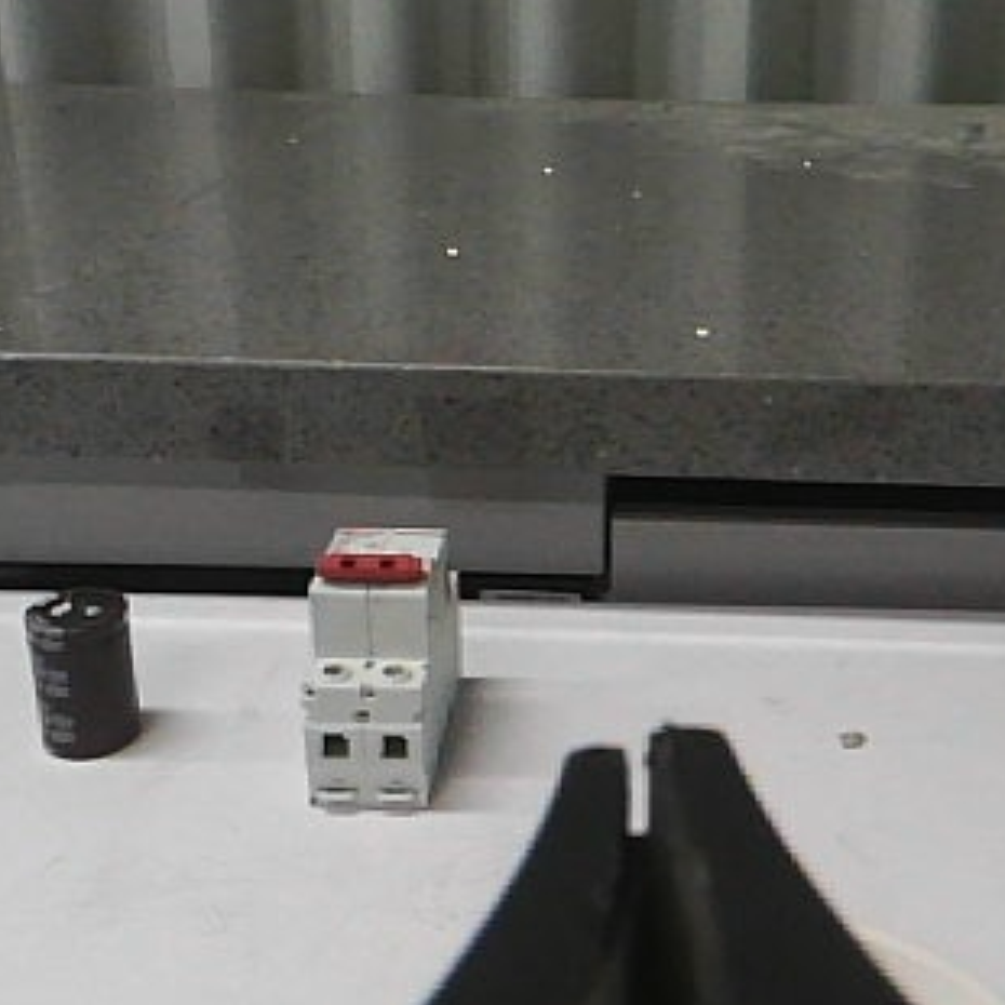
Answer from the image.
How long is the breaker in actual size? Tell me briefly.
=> around 8.3cm
